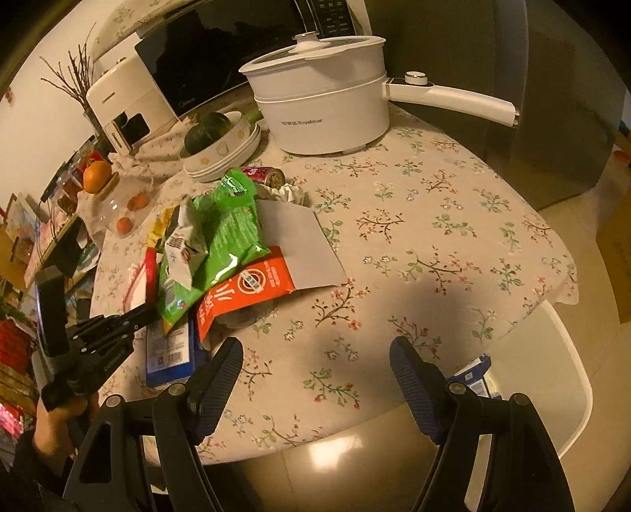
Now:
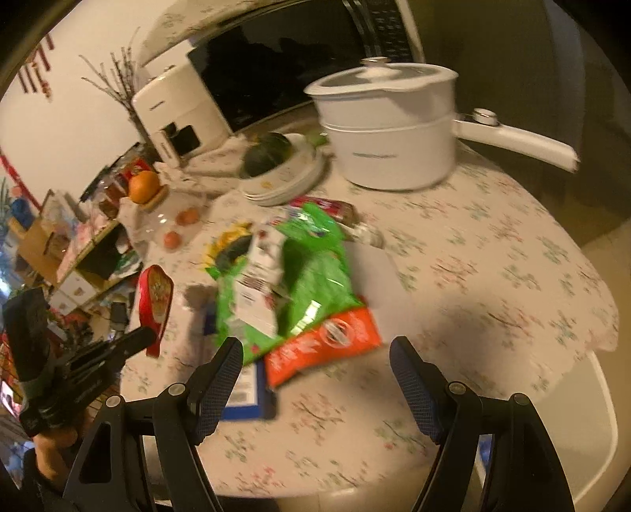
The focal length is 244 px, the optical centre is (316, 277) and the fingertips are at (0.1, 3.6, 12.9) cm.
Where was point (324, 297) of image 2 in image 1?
[237, 248]
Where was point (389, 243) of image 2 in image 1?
[316, 202]
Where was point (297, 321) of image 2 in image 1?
[213, 272]
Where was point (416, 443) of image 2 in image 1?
[346, 394]
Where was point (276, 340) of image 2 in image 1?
[195, 292]
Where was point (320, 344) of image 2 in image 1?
[234, 291]
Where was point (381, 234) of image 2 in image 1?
[308, 194]
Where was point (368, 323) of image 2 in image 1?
[280, 269]
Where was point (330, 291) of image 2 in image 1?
[243, 242]
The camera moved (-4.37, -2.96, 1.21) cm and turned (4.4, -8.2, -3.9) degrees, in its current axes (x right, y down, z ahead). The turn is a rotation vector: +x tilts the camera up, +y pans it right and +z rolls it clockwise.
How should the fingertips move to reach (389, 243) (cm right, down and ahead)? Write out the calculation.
In image 1: (316, 202)
Lens distortion: too large to triangulate
Depth ≈ 29.9 cm
Right of the camera ≈ 9.3 cm
Down from the camera ≈ -4.2 cm
Offset = (right, down, depth) − fingertips = (9.3, -4.2, 29.9) − (0.1, 3.6, 12.9) = (9.2, -7.8, 17.0) cm
Is that point where the fingertips would close? no
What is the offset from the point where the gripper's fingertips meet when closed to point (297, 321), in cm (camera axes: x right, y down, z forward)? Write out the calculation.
In image 1: (213, 272)
Lens distortion: too large to triangulate
Depth ≈ 19.5 cm
Right of the camera = (x − centre x) × depth / focal length = (297 − 316) × 19.5 / 244 = -1.5 cm
Down from the camera = (y − centre y) × depth / focal length = (321 − 277) × 19.5 / 244 = 3.5 cm
Offset = (right, down, depth) − fingertips = (-1.5, 3.5, 19.5) − (0.1, 3.6, 12.9) = (-1.6, -0.1, 6.6) cm
Is that point where the fingertips would close? no
